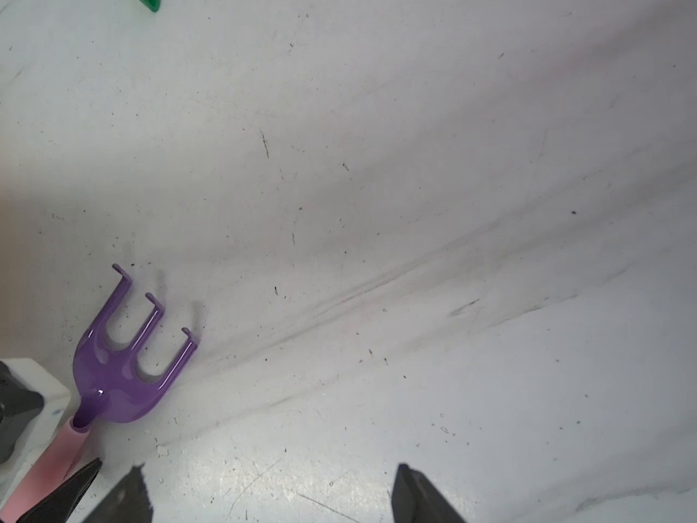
Find the distance between the point at (309, 28) and the camera.
=> That's 23.3 centimeters.
How far away does the point at (624, 441) sit from the point where this was shot?
=> Looks like 21.0 centimeters.
So how far away from us is the point at (696, 452) in this picture?
=> Roughly 20.8 centimeters from the viewpoint.
How far is the point at (309, 28) from the point at (85, 464)?
=> Best guess: 31.0 centimeters.
The point at (689, 453) — depth?
=> About 20.8 centimeters.
